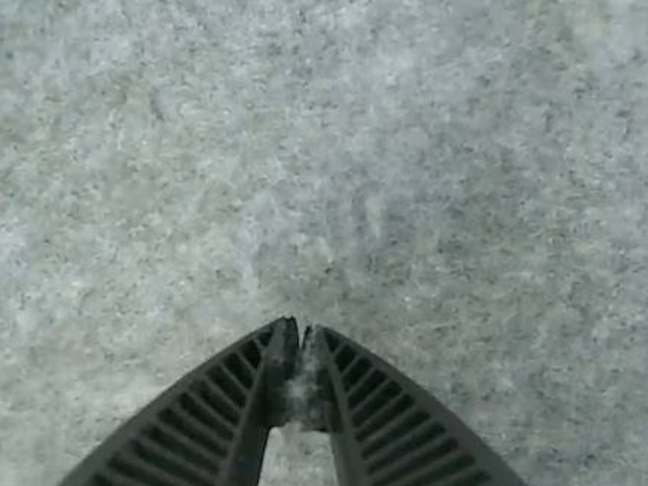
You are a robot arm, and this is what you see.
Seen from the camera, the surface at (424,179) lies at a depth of 0.166 meters.
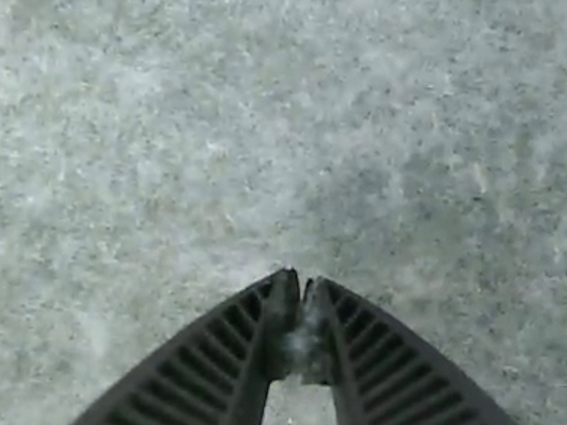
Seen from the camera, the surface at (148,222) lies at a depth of 0.167 meters.
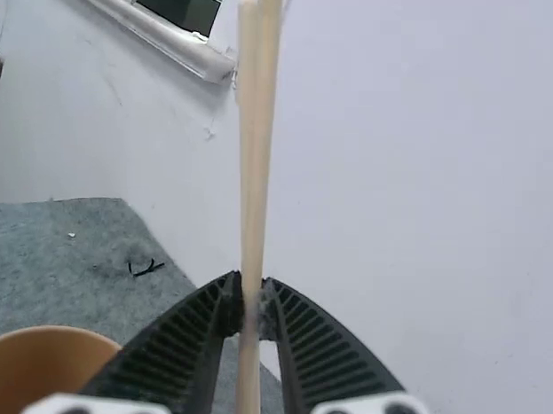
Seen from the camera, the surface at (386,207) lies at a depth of 0.350 meters.
